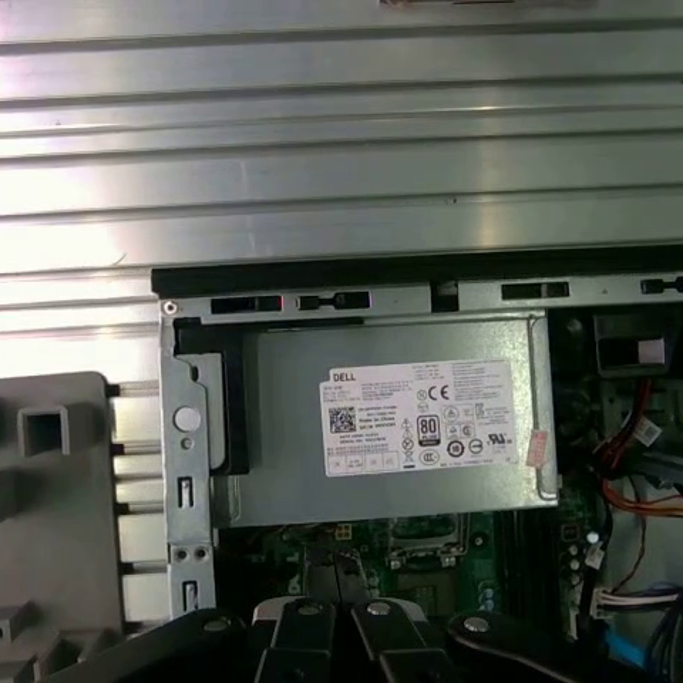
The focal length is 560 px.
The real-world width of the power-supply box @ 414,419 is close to 7.8 cm.
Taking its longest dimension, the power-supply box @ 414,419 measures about 12.1 cm.
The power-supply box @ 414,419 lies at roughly 22.3 cm from the camera.
